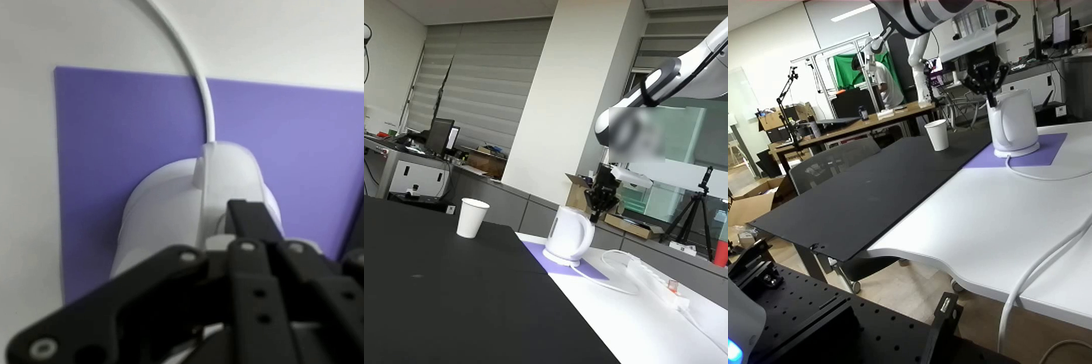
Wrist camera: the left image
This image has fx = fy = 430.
The flat purple sheet located at (x=122, y=110) is at a depth of 32.8 cm.
The spot at (x=189, y=91) is at a depth of 32.0 cm.
In this photo, of the spot at (x=147, y=196) and the spot at (x=268, y=325), the more distant one is the spot at (x=147, y=196).
In this image, the depth of the spot at (x=135, y=31) is roughly 30.2 cm.
From where the picture was taken, the spot at (x=249, y=109) is about 32.5 cm away.
